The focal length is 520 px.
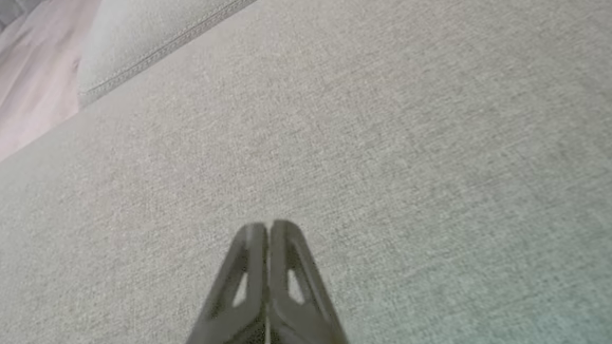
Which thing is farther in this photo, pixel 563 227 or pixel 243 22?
pixel 243 22

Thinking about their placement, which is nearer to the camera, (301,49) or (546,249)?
(546,249)

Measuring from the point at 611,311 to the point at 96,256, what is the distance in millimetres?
197

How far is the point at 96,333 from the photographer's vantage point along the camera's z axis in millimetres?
196

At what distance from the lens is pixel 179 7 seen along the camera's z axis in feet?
1.893

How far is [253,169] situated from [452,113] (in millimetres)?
83

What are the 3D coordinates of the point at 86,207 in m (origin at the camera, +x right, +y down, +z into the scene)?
(-0.116, 0.019, 0.265)

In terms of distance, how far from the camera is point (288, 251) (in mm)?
94

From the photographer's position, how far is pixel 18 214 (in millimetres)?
300

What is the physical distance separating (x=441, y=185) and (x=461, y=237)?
0.022 m

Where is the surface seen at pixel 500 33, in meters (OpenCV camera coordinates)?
(0.076, -0.055, 0.215)

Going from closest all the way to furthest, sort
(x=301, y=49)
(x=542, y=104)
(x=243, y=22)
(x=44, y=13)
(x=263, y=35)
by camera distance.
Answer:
1. (x=542, y=104)
2. (x=301, y=49)
3. (x=263, y=35)
4. (x=243, y=22)
5. (x=44, y=13)

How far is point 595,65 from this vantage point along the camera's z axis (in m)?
0.182

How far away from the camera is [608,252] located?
0.139 m

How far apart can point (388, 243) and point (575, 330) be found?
0.057 m

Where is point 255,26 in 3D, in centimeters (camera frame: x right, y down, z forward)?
(-3.3, -9.4, 34.0)

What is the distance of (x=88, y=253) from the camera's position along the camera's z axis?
23.4cm

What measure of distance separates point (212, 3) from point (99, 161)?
0.318 m

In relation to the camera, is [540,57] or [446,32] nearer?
[540,57]

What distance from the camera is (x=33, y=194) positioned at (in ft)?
1.026

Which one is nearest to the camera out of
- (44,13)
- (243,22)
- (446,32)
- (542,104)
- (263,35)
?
(542,104)

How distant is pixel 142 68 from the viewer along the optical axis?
1.903 feet

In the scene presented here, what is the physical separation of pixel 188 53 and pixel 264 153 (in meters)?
0.183
